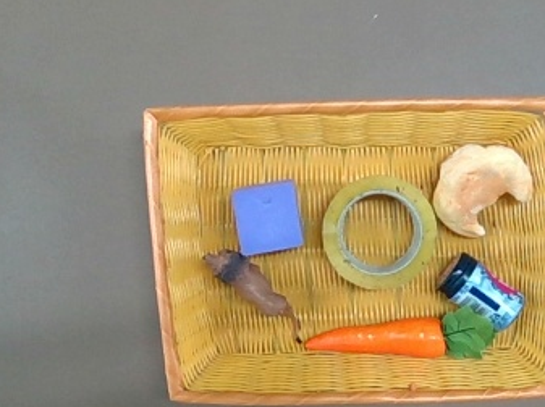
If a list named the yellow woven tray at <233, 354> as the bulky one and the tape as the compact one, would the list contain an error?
no
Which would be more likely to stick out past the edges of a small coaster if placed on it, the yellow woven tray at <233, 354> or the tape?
the yellow woven tray
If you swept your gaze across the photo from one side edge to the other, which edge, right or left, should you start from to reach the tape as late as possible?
left
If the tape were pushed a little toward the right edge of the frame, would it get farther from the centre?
yes
